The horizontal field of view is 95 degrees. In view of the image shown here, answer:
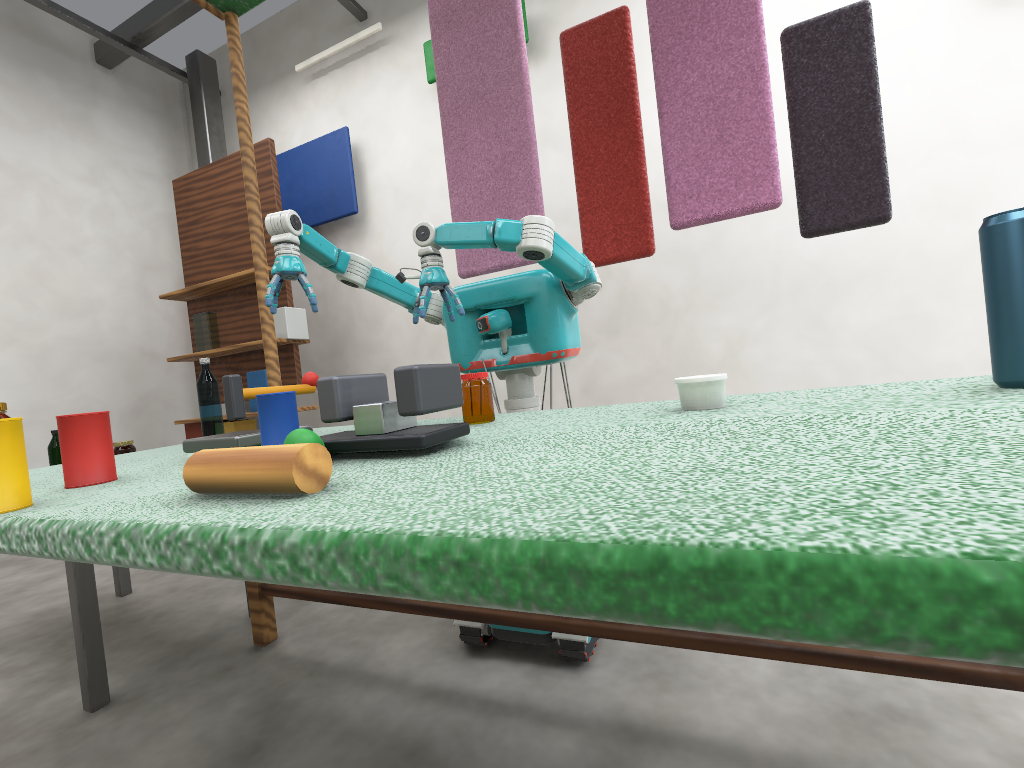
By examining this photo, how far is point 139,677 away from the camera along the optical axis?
5.067 ft

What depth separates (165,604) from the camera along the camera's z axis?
212.1cm

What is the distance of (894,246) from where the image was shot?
2.478 meters

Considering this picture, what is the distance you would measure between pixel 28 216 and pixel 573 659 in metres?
4.868

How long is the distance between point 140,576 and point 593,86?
10.800 feet

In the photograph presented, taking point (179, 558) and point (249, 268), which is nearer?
point (179, 558)

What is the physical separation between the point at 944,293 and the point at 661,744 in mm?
2664

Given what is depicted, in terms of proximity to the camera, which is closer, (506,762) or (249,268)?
(506,762)

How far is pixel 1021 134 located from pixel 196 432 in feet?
17.382

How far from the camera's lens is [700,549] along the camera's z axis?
248 mm

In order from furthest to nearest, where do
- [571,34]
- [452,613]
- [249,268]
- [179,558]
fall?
[249,268], [571,34], [452,613], [179,558]

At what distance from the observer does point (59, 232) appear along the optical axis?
3.686 meters

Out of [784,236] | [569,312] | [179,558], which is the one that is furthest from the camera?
[784,236]

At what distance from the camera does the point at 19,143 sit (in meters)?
3.519

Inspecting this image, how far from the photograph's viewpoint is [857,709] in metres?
1.075

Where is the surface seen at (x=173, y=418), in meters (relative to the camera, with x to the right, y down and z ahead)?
(-3.135, 0.320, 4.316)

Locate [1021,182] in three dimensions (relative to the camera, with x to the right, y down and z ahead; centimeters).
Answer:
(247.8, -98.0, 226.7)

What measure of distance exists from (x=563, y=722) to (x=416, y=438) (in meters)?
0.917

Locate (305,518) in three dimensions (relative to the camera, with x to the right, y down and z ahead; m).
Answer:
(-0.176, 0.114, 0.396)

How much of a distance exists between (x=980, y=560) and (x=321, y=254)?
1.430 m

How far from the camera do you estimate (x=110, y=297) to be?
3956 mm

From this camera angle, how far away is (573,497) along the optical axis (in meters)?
0.368

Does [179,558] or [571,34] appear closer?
[179,558]
